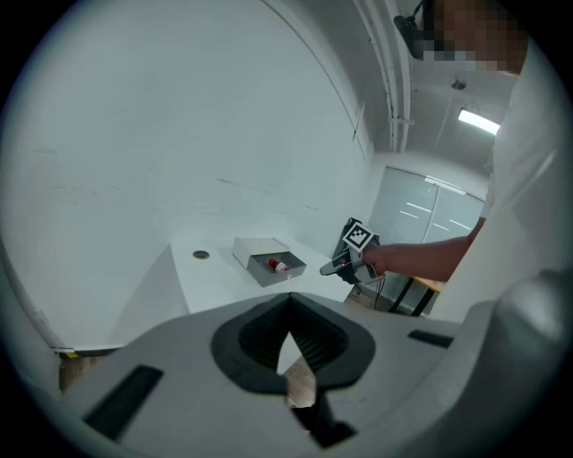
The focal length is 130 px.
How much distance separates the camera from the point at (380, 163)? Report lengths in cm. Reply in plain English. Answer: Along the camera's viewing axis, the point at (380, 163) is 194.3 centimetres out.
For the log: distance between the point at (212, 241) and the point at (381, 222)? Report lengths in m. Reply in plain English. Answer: The distance separating the point at (212, 241) and the point at (381, 222) is roughly 2.411 metres.
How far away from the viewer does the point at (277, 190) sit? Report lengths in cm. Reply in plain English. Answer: Measured from the camera, the point at (277, 190) is 78.9 centimetres away.
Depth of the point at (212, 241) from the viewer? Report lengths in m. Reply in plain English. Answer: The distance between the lens and the point at (212, 241) is 0.599 metres.
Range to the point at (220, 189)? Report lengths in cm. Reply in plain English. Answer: From the viewpoint of this photo, the point at (220, 189) is 54.1 centimetres away.
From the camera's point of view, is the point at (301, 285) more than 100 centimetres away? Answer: no
